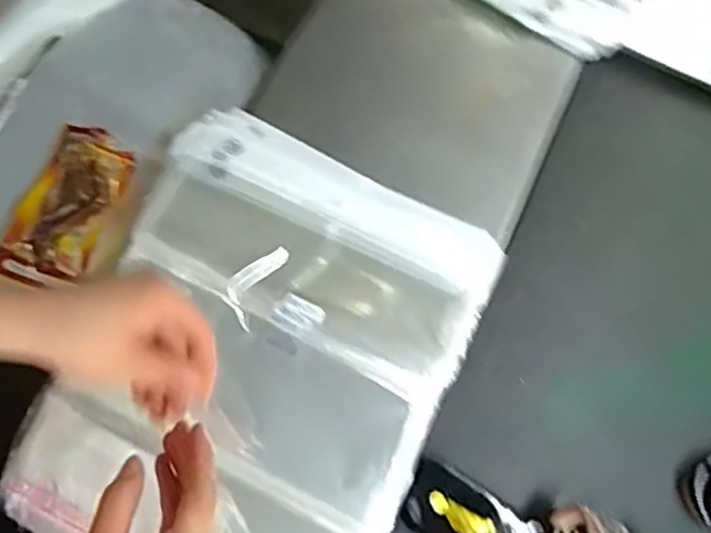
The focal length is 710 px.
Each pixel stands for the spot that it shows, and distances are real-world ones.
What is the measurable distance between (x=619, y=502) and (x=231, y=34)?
0.521 meters

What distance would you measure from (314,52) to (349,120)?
0.230 feet

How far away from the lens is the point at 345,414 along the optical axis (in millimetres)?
577

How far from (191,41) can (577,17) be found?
0.344 meters

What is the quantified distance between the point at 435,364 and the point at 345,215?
13.8 centimetres

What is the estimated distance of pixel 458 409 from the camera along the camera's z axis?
628 mm

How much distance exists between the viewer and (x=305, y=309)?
0.571m

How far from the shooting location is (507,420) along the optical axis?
0.638 meters

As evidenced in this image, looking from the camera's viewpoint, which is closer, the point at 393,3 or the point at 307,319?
the point at 307,319

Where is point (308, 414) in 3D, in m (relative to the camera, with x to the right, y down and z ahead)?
(-0.042, 0.116, 0.577)

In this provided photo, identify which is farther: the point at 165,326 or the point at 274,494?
the point at 274,494

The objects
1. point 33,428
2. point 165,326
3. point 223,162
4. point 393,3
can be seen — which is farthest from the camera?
point 393,3

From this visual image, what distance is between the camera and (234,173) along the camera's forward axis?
1.924 ft

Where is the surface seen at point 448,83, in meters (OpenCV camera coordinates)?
(0.078, -0.164, 0.643)

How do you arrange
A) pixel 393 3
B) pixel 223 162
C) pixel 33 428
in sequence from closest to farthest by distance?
pixel 33 428 < pixel 223 162 < pixel 393 3

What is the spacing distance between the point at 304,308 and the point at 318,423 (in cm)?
9.0

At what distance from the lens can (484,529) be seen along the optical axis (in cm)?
60.2

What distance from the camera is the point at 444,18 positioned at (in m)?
0.647

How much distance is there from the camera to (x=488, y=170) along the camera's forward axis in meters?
0.636

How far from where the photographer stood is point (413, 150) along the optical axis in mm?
643

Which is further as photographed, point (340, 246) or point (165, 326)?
point (340, 246)

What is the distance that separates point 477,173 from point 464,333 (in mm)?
141

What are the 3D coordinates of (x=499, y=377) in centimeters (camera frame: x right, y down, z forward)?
(11.5, 9.2, 64.9)
